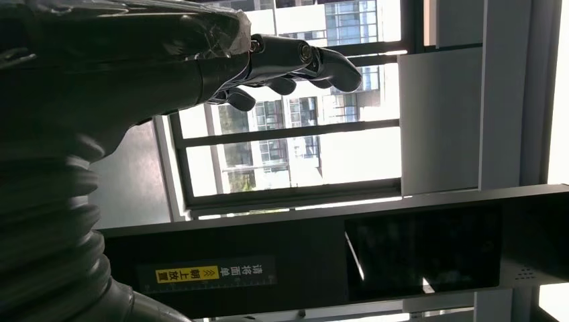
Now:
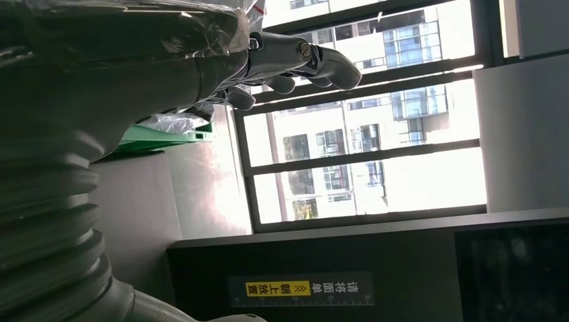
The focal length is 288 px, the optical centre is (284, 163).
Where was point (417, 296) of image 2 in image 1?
[312, 274]
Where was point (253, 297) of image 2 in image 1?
[163, 283]
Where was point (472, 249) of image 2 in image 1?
[358, 233]
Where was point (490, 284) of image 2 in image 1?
[370, 261]
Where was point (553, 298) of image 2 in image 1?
[413, 268]
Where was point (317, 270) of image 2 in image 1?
[226, 255]
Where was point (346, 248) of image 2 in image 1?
[252, 235]
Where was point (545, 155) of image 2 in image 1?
[451, 135]
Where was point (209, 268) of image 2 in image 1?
[118, 258]
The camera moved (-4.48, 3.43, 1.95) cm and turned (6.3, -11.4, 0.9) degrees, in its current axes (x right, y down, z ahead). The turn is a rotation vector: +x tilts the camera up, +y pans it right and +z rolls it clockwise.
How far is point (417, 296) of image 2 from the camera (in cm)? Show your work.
Match in image 1: (312, 274)
Lens distortion: small
With the camera's turn undone = (312, 274) rotated by (-6.3, 11.4, -0.9) degrees = (377, 317)
Disparity in x = 377 - 417 = -40 px
Pixels from centre = 377 - 284 = 93 px
Depth = (focal length × move right - pixels from centre × move ahead) / disparity = (288 × (-4.48) - 93 × 1.95) / (-40) = (-1290.24 - 181.35) / (-40) = -1471.59 / (-40) = 36.8 cm
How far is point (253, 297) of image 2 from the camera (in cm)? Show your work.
Match in image 1: (163, 283)
Lens distortion: small
With the camera's turn undone = (163, 283) rotated by (-6.3, 11.4, -0.9) degrees = (224, 315)
Disparity in x = 224 - 253 = -29 px
Pixels from centre = 224 - 284 = -60 px
Depth = (focal length × move right - pixels from centre × move ahead) / disparity = (288 × (-4.48) - (-60) × 1.95) / (-29) = (-1290.24 - (-117)) / (-29) = -1173.24 / (-29) = 40.5 cm
